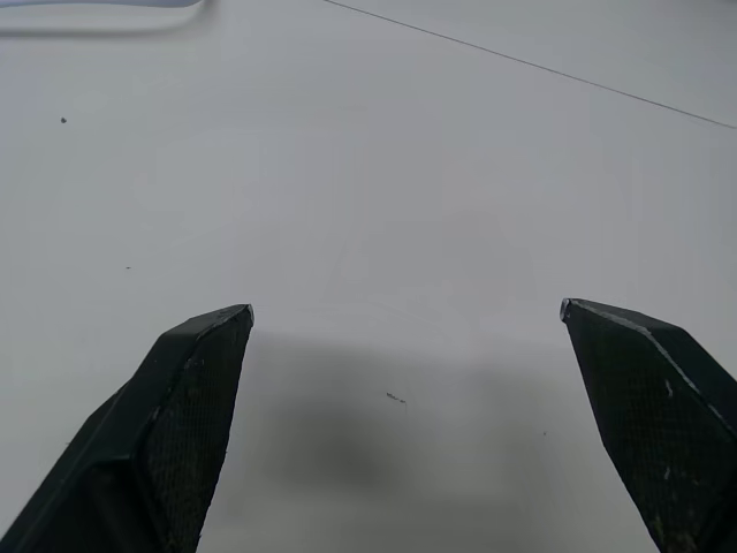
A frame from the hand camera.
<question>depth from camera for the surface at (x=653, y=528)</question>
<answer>~7.0 cm</answer>
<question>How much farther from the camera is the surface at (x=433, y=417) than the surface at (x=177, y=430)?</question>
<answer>~6.1 cm</answer>
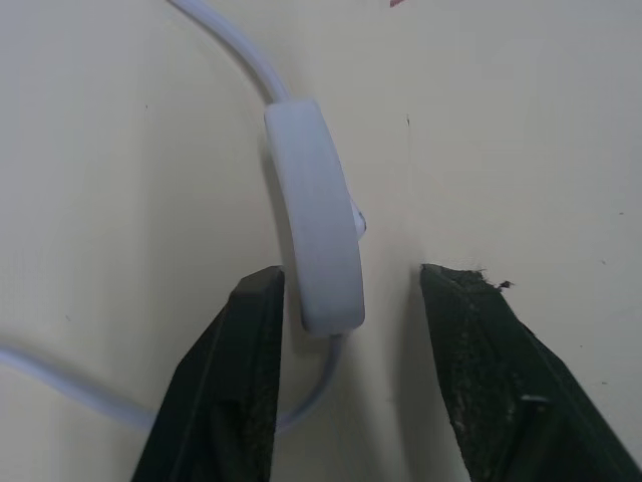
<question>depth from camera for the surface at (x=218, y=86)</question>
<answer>~12.0 cm</answer>
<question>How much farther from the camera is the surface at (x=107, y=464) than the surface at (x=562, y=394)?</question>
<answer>~3.5 cm</answer>
